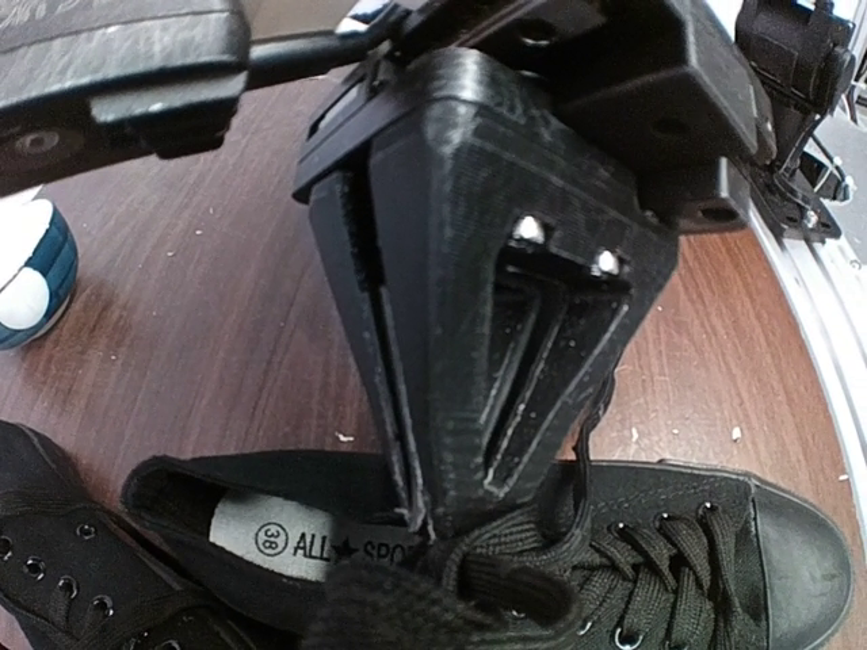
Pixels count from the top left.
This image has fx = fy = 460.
Query: what's the in-plane offset to the shoe at pixel (83, 588) from the tool tip's line
Result: To aim the arm at the shoe at pixel (83, 588), jog it 12.9 cm left and 3.9 cm down.
Query: How far does the camera sit from the shoe at pixel (83, 588)?
Result: In camera coordinates, the shoe at pixel (83, 588) has a depth of 10.9 cm.
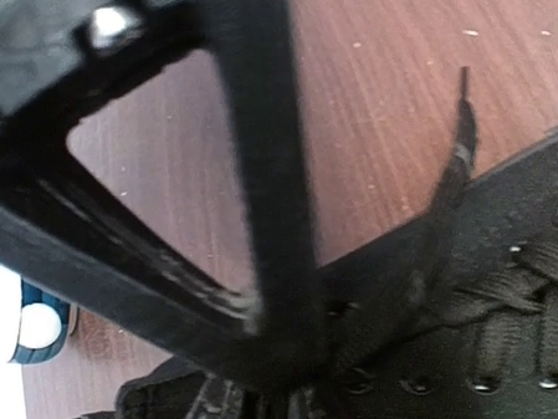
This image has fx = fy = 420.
Query: what's the in-plane offset to the shoe at pixel (498, 321) from the tool tip's line
Result: To aim the arm at the shoe at pixel (498, 321), jog it 5.3 cm right and 1.8 cm up.
Query: How far does the camera sit from the shoe at pixel (498, 321)?
Result: In camera coordinates, the shoe at pixel (498, 321) has a depth of 7.9 cm.
